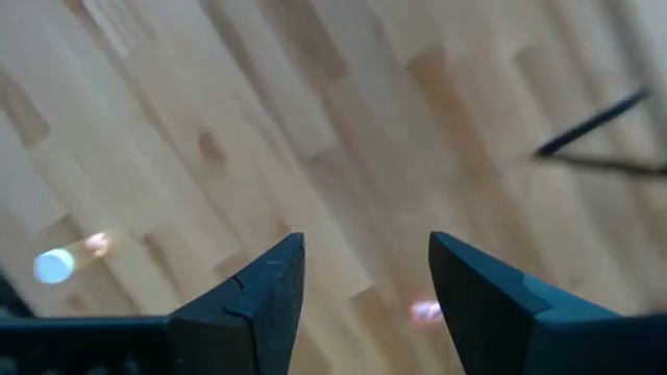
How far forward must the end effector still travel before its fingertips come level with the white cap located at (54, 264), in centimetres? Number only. 13.8
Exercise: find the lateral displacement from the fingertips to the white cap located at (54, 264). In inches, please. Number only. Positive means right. -9.7
